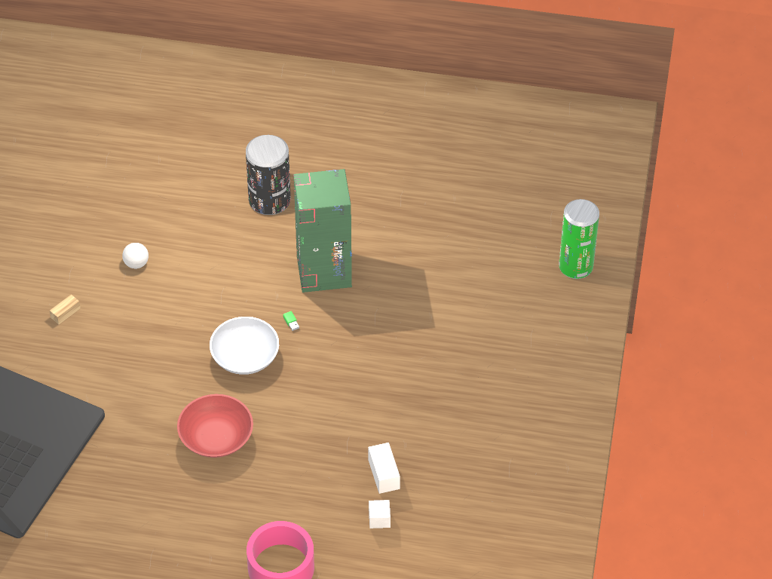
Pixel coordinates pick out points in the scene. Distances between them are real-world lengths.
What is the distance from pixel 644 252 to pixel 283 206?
1.004m

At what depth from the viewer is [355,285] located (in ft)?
12.128

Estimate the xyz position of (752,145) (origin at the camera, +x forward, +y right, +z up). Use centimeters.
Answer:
(470.7, 71.2, 27.9)

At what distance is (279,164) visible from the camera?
3.692 m

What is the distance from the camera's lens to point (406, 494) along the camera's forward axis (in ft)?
11.362

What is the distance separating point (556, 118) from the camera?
12.826 feet

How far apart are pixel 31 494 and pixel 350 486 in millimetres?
455

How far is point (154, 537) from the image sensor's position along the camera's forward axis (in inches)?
134.48

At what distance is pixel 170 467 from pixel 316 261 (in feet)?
1.276

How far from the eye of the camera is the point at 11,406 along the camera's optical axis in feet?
11.613

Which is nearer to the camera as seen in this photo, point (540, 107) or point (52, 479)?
point (52, 479)

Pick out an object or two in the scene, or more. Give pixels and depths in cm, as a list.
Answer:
- can [268,174]: 370.1 cm
- ball [135,255]: 368.5 cm

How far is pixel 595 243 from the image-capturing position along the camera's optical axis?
144.02 inches

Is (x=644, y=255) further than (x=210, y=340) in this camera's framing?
Yes

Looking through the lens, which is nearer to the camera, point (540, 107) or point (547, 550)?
point (547, 550)

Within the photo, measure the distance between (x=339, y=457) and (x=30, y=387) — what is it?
47.0cm

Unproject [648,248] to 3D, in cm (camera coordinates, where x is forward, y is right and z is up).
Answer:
(454.7, 49.4, 7.7)

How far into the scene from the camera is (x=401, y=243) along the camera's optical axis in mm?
3748
